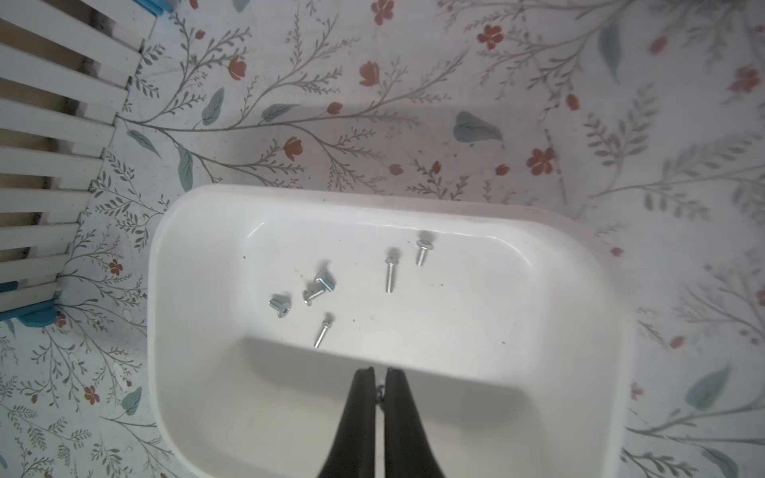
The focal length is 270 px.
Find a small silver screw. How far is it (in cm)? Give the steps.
Pixel: (391, 261)
Endpoints: (385, 289), (392, 257)
Span in pixels = √((392 - 385)² + (289 - 257)²) = 33 px
Physical span ≈ 2.2 cm
Distance from the camera = focal length · physical span / span in pixels = 270 · 2.2 / 33 = 18.0 cm
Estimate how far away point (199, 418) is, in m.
0.18
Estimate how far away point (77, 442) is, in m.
0.27
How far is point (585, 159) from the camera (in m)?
0.17
